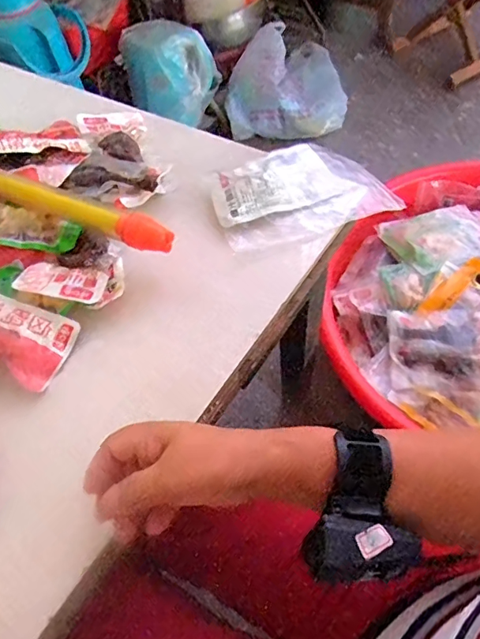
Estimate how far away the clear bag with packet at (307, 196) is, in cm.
52.7
